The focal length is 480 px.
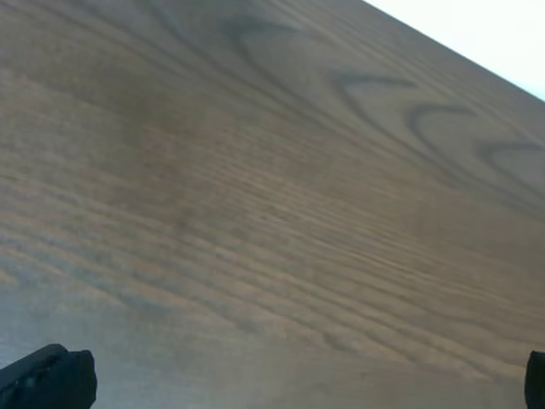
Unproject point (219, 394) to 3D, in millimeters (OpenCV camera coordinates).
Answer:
(-41, 150, 383)

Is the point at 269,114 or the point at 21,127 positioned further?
the point at 269,114

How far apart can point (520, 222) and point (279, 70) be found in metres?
0.332

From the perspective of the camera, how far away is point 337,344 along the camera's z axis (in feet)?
1.402

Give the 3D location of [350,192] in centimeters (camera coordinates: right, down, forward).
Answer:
(7.6, -1.1, 45.7)

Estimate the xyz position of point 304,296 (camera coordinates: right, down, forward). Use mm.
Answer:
(29, 81, 423)

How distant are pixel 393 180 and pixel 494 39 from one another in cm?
19.9

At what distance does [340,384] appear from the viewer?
42.3cm

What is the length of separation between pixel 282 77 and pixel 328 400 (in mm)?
294

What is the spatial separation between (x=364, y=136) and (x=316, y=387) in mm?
240

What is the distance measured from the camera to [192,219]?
397 mm

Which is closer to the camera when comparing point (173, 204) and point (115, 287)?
point (115, 287)

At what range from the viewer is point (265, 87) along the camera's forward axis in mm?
439

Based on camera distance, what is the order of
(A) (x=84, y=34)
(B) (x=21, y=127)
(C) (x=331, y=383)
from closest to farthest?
(B) (x=21, y=127) < (A) (x=84, y=34) < (C) (x=331, y=383)

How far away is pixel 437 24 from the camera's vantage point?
1.660ft

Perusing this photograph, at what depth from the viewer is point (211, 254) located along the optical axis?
0.398 meters

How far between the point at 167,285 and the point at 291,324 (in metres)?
0.111

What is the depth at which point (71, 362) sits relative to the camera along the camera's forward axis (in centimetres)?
9.3

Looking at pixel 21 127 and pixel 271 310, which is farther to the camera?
pixel 271 310

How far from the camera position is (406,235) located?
0.474 m

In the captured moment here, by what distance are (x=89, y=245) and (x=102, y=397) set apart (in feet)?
0.359

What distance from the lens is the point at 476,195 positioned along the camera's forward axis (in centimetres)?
51.8

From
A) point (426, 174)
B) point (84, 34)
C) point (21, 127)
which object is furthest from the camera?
point (426, 174)
